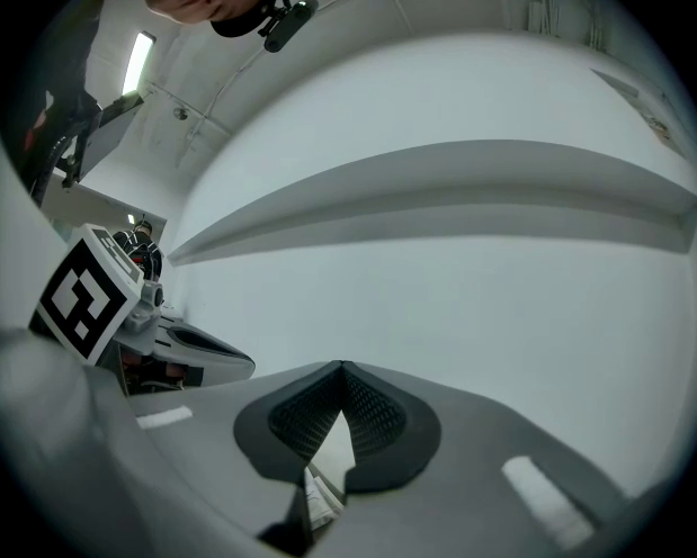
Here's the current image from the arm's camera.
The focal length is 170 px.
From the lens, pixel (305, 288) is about 23.0 inches away.
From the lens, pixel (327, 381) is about 3.4 inches away.
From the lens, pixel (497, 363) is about 11.4 inches away.
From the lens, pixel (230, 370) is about 5.2 inches away.
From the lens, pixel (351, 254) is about 20.7 inches away.
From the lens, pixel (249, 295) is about 29.4 inches away.
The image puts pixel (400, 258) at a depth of 17.9 inches.
